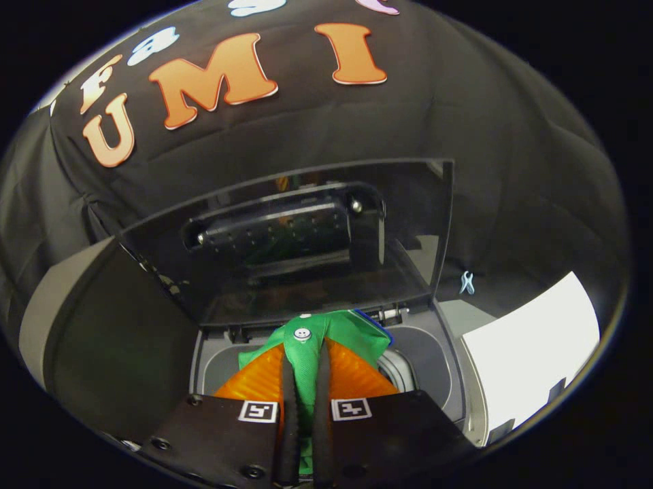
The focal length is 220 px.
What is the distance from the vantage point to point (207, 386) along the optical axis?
22.8 cm

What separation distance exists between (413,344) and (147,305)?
0.441 m

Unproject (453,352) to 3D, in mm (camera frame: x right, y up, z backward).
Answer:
(187, -174, -235)

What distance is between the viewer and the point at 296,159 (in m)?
0.639

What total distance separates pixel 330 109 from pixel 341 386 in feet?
2.325

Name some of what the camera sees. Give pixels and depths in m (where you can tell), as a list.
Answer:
- washing machine [430, 360]: 0.263 m
- dark transparent lid [300, 238]
- green garment [308, 346]: 0.116 m
- small pale blue clip [468, 283]: 0.960 m
- black cloth wall [511, 169]
- white sheet [532, 354]

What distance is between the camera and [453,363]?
0.223m

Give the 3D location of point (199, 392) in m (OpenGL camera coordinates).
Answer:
(-0.189, -0.267, -0.215)

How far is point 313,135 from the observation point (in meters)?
0.591

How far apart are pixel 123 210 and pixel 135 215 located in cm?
8.1

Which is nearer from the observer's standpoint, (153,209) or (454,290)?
(153,209)

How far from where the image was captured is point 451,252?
0.890 m

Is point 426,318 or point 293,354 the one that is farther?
point 426,318

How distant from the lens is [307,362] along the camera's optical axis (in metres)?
0.103

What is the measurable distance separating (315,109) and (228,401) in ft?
2.355

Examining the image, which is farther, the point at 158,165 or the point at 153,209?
the point at 153,209

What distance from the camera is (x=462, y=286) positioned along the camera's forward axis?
3.230 feet

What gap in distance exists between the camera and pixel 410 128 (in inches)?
22.74
